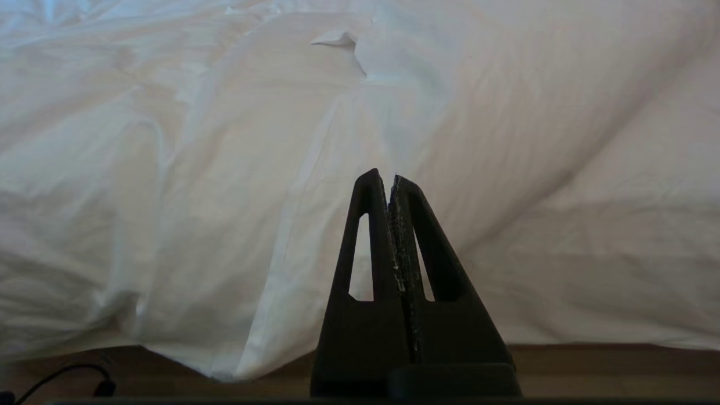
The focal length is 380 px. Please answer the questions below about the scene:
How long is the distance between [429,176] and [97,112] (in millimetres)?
322

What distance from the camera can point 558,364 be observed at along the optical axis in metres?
0.746

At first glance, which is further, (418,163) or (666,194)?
(666,194)

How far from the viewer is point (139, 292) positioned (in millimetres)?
340

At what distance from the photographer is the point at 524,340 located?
0.481 metres

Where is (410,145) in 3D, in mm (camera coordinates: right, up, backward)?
(41, 46, -307)

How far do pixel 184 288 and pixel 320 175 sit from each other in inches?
6.15

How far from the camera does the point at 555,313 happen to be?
0.443 meters

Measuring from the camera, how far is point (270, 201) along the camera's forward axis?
31.4 cm

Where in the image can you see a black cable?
[104, 388]

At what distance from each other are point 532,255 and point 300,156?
0.258m

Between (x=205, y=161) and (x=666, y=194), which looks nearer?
(x=205, y=161)

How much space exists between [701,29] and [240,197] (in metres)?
0.509

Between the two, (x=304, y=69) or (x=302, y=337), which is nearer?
(x=302, y=337)

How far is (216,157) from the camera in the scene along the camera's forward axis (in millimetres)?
332

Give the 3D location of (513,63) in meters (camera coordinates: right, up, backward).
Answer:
(0.134, 0.121, -0.328)

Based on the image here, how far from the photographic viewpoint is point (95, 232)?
0.334m

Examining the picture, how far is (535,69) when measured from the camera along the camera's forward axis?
0.329m
